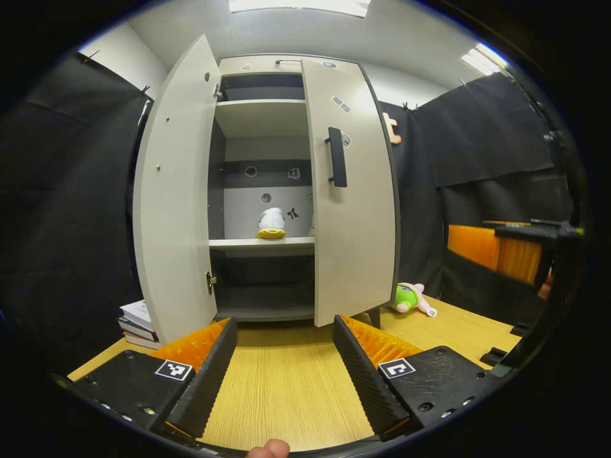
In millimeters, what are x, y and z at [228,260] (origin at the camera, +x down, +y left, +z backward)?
(124, 266, -659)

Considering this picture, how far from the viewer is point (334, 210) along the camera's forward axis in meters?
0.40

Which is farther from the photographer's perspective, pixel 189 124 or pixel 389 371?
pixel 189 124

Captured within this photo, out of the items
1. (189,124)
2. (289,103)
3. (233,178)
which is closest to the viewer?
(189,124)

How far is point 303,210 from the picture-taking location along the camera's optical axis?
74.9 centimetres

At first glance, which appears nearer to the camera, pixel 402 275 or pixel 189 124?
pixel 189 124

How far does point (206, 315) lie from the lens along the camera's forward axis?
1.154ft

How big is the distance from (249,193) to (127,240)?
64.3cm

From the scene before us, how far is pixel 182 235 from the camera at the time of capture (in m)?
0.30

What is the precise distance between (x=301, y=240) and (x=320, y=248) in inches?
3.56

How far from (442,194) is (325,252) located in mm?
1029

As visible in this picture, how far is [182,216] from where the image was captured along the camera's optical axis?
0.979 ft

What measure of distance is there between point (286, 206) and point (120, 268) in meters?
0.82

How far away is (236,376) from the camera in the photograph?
0.31 meters

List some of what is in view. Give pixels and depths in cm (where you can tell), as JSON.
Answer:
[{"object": "yellow sole", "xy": [272, 235], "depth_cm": 43.7}, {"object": "wooden table", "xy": [284, 388]}]

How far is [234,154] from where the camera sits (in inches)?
27.00

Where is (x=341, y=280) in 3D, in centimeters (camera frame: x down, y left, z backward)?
(12.0, -7.6, -40.7)

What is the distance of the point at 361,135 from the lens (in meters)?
0.43
